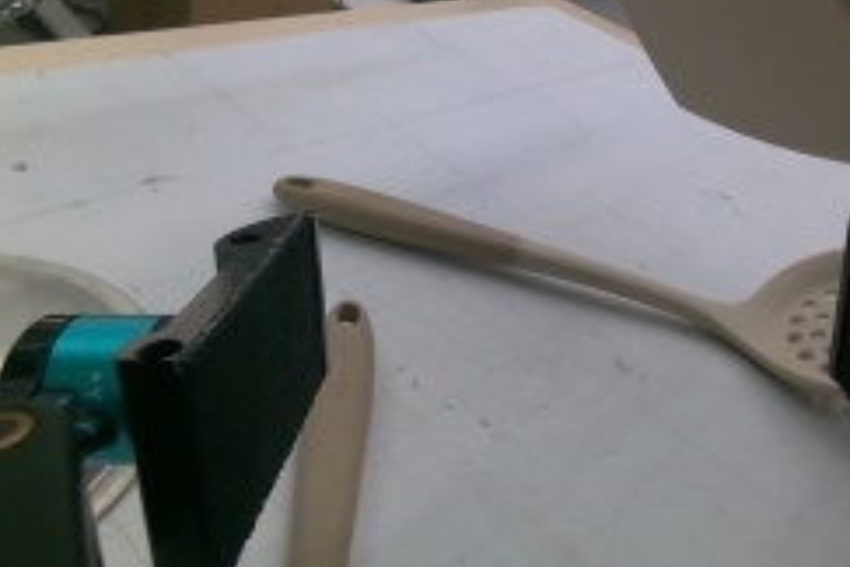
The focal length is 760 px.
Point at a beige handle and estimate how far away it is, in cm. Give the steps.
Position in the image: (334, 435)
Endpoints: (297, 470), (359, 480)
Span in pixels = sqrt((359 - 297)**2 + (480 - 470)**2) = 63 px
Actual span ~ 1.9 cm
Depth = focal length * actual span / span in pixels = 760 * 1.9 / 63 = 22.9 cm
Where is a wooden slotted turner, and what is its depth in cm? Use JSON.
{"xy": [771, 323], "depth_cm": 36.4}
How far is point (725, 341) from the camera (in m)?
0.361
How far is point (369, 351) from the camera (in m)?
0.281
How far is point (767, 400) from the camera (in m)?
0.333
